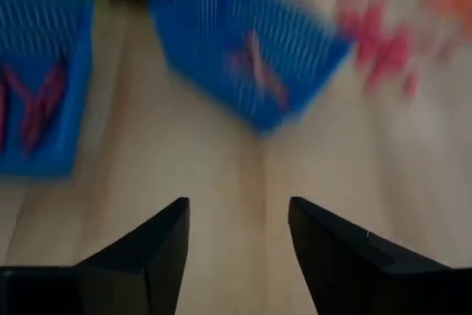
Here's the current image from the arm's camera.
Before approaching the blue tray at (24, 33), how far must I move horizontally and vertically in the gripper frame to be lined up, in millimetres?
The sideways and vertical offset from the gripper's axis to the blue tray at (24, 33) is 175 mm left and 72 mm up.
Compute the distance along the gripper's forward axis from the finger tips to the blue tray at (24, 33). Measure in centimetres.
The approach-axis offset between the TCP and the blue tray at (24, 33) is 16.8 cm.
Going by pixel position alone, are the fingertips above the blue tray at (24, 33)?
No.
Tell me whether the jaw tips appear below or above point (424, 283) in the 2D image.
The jaw tips appear above point (424, 283) in the 2D image.
